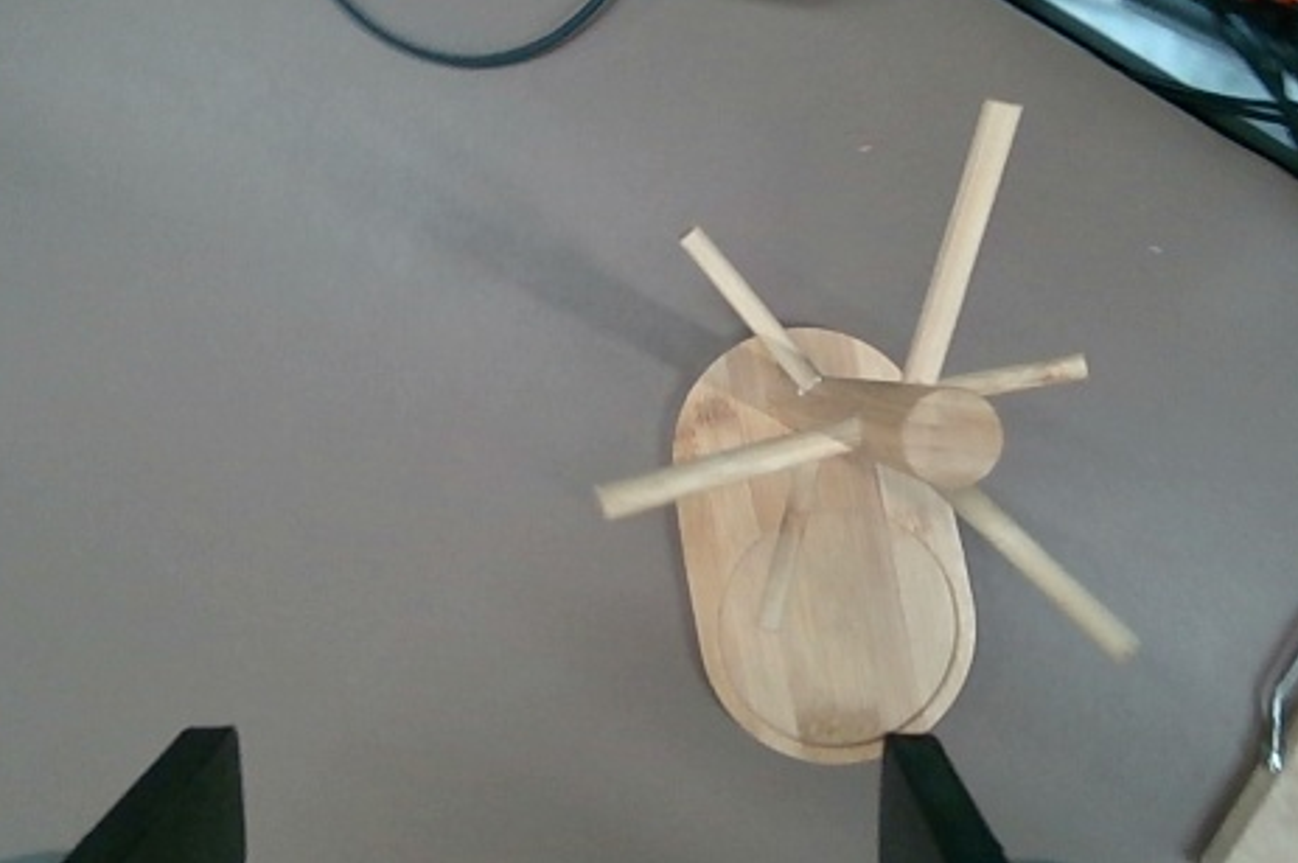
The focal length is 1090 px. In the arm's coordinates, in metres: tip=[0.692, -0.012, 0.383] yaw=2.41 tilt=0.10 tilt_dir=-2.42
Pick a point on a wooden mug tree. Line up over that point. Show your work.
Wooden mug tree: at (831, 572)
Where the gripper would land: (601, 518)
Error right in the image ≈ 0.113 m
Error up in the image ≈ -0.029 m
Image right, in the arm's axes = (cos(yaw), sin(yaw)) = (cos(2.41), sin(2.41)) = (-0.744, 0.668)
Image up, in the arm's axes = (-sin(yaw), cos(yaw)) = (-0.668, -0.744)
Move = error right × image right + error up × image up = 0.113 × (-0.744, 0.668) + (-0.029) × (-0.668, -0.744) = (-0.065, 0.097) m
Target = tip + move = (0.692, -0.012) + (-0.065, 0.097) = (0.627, 0.085) m
Length of the move = √((-0.065)² + 0.097²) = 0.117 m
Lined up before moving (within 0.02 m)? 0.117 ≥ 0.02, so no
